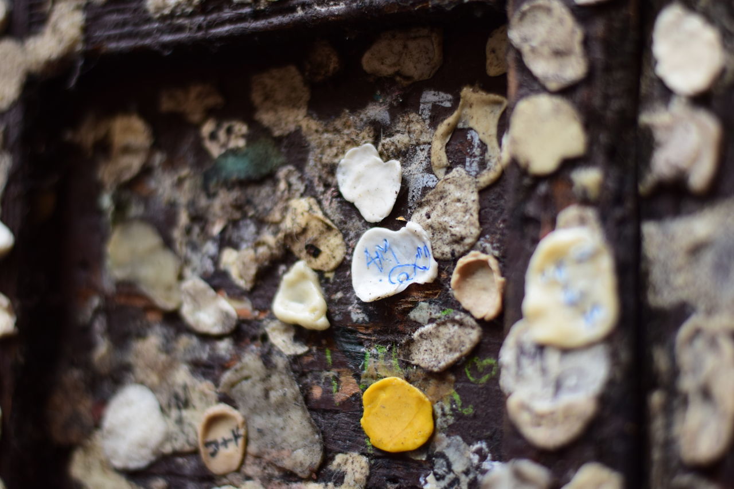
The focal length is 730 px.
**Question:** how big is the blurred gum wad located at (x=572, y=285) lengthwise
(Unit: inches)
**Answer:** 1.4 in.

**Question:** Could a parallel gripper set to 2 in close around the small white gum blob located at (x=369, y=181)? (yes/no)
**Answer:** Yes.

**Question:** To grasp the blurred gum wad located at (x=572, y=285), what opening width is needed, in inches?
**Answer:** 0.9 in.

**Question:** Width across the yellow gum wad located at (x=396, y=415), please. (Unit: inches)
**Answer:** 0.9 in.

